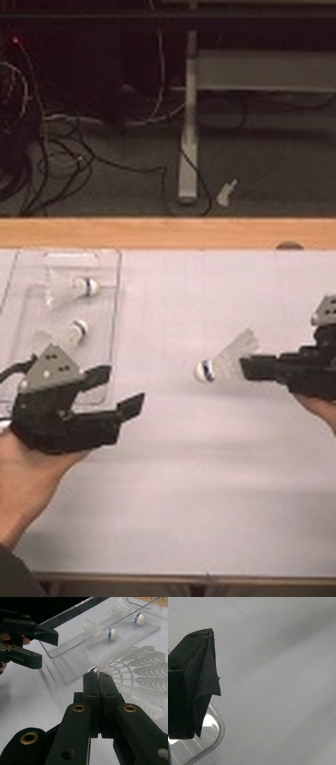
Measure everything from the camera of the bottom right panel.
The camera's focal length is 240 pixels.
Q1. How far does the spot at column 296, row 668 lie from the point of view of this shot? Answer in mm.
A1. 238

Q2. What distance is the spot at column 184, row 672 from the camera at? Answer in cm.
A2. 7.4

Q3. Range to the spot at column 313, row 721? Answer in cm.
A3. 20.6

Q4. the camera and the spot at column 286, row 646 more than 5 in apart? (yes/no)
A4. Yes.

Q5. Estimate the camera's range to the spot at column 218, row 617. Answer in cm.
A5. 26.7

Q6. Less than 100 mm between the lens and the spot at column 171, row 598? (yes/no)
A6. No.

